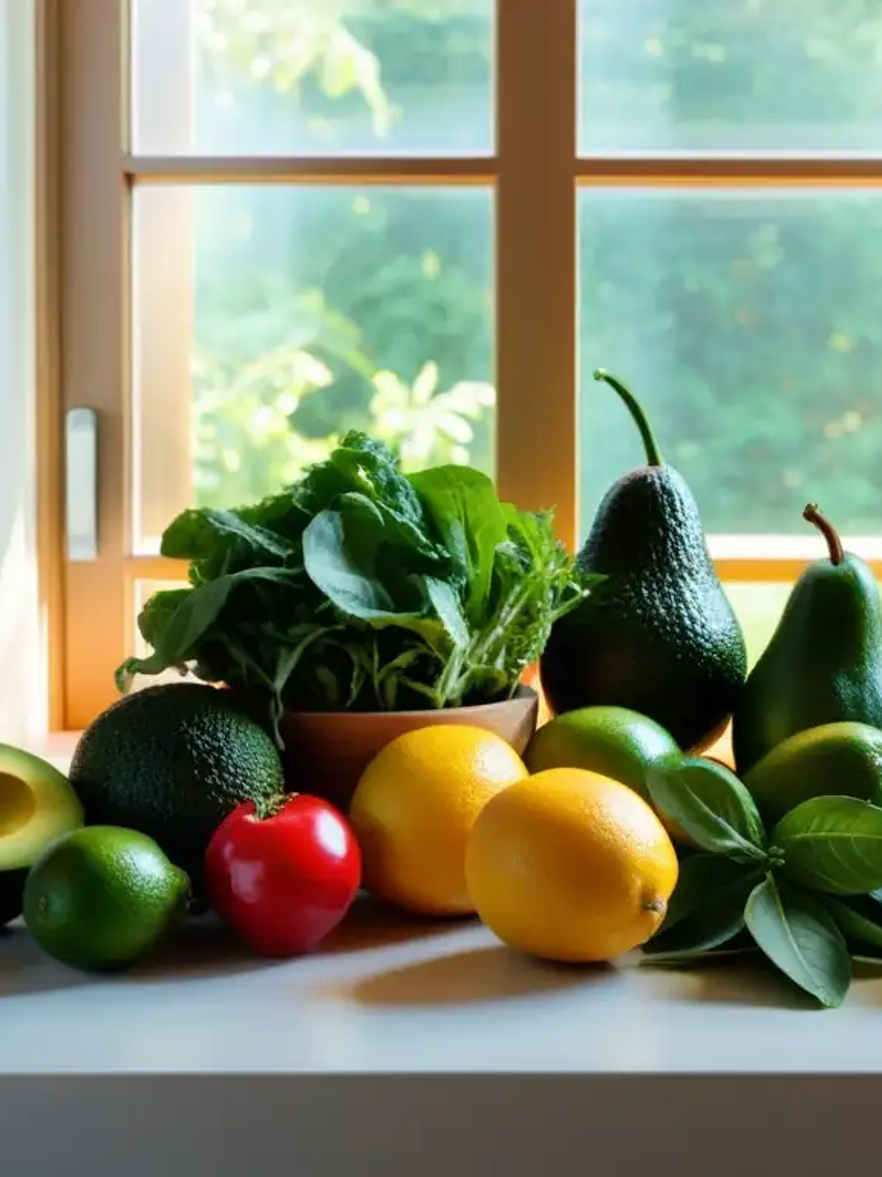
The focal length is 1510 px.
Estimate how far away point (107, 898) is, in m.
0.664
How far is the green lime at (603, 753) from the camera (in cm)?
79.9
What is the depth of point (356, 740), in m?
0.799
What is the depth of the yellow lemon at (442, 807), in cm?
74.0
